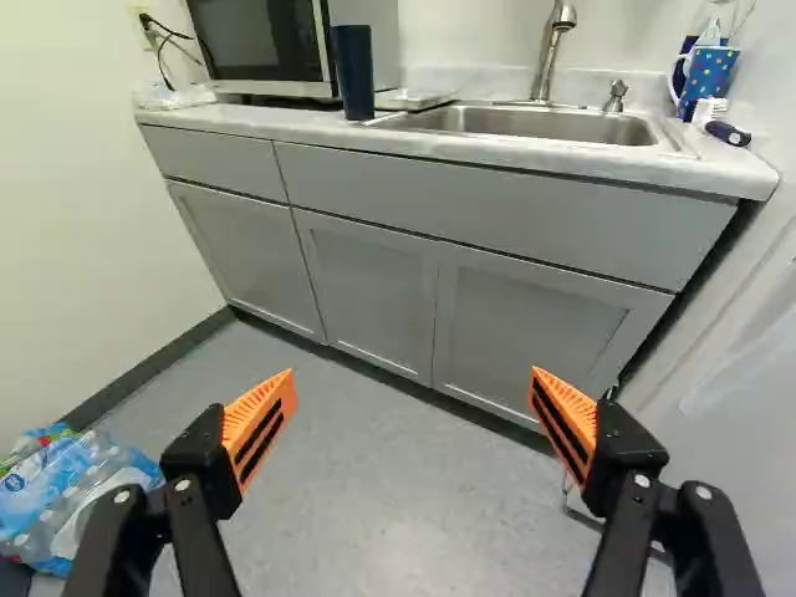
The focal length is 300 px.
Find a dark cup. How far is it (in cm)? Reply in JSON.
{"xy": [350, 37], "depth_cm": 55.0}
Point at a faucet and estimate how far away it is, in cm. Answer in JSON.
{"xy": [562, 21], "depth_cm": 55.7}
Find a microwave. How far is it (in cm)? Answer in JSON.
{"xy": [264, 46], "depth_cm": 72.8}
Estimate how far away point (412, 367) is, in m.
0.91
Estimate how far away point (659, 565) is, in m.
0.64
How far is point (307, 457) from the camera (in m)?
0.85
